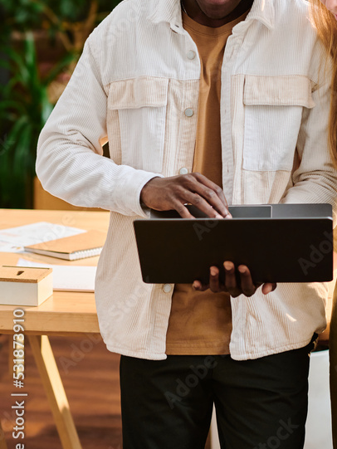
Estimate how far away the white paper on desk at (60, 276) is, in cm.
510.8
